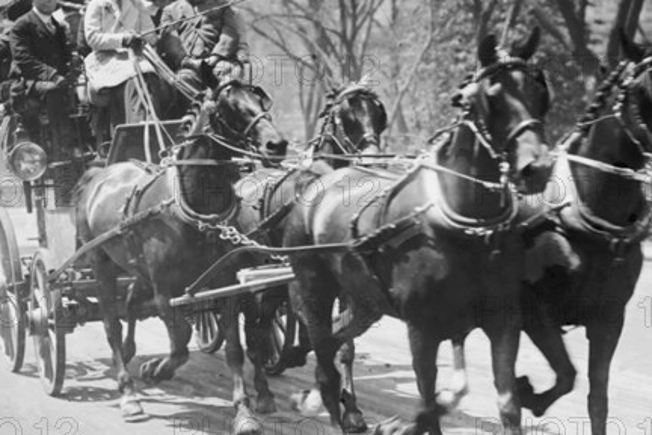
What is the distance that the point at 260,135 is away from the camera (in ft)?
26.8

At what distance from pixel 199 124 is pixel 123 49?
2410 millimetres

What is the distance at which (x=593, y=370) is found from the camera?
6.63 meters

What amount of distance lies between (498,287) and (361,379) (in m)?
4.58

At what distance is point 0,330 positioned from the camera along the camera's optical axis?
1211 cm

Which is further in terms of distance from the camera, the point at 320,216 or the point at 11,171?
the point at 11,171

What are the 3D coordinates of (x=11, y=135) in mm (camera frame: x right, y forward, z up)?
(-3332, 11781, 871)

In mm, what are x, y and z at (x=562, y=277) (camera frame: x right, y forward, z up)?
(1449, 6830, -366)

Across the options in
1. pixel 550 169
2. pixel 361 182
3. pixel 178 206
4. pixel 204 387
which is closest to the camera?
pixel 550 169

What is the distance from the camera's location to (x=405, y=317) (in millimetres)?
6717

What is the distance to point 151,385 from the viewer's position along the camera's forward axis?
1079cm

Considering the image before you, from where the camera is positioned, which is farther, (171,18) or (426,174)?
(171,18)

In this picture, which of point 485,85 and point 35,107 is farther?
point 35,107

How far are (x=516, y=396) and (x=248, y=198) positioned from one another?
3.82 meters

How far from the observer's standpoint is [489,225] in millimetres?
6172

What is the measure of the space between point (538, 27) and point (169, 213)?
4.02 meters

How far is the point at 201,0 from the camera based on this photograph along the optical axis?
1041 centimetres

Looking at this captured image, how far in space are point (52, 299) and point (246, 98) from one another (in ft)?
10.3

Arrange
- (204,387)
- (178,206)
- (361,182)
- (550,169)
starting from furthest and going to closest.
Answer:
(204,387), (178,206), (361,182), (550,169)

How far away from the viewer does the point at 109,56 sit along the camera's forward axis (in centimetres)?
1092

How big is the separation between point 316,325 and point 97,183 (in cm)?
363

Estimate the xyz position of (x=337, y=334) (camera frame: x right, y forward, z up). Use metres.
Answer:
(0.08, 7.79, -0.82)

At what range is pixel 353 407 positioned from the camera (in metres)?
8.54
